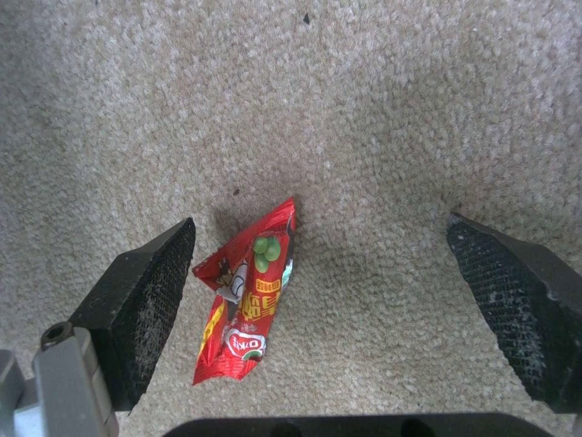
Which one is more distant from the lens: the wrapper @ (245, 298) or the spot at pixel (544, 340)?
wrapper @ (245, 298)
From the camera's point of view, which is nearer: the spot at pixel (179, 335) or the spot at pixel (226, 98)?
spot at pixel (226, 98)
Distance of the spot at pixel (319, 255) from the lens (metres)? A rough figure will do. Digits only.
0.14
